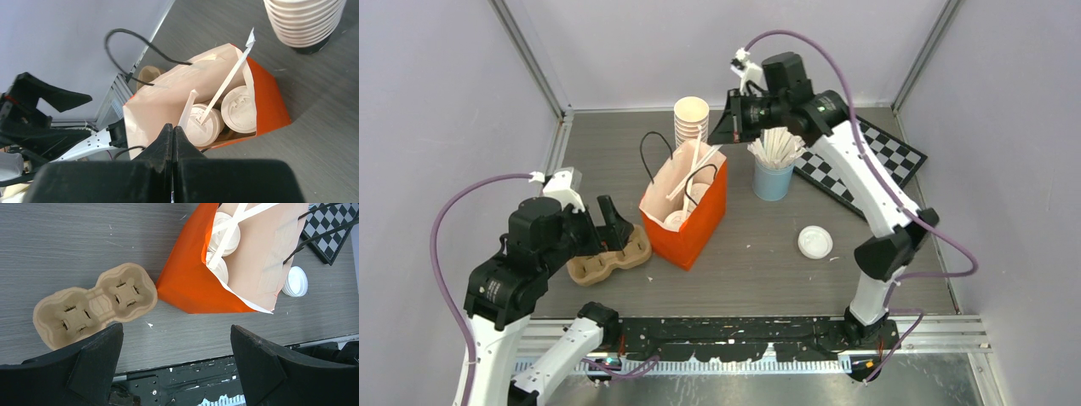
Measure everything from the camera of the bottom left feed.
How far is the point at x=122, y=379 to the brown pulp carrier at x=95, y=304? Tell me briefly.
That's roughly 7.2 inches.
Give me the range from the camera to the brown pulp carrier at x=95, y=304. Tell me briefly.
I'd estimate 13.0 inches.
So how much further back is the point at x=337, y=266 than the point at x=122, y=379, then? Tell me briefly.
Something like 9.7 inches.
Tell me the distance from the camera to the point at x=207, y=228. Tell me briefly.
Looks like 7.8 inches.
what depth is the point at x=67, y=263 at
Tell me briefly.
Depth: 15.3 inches.
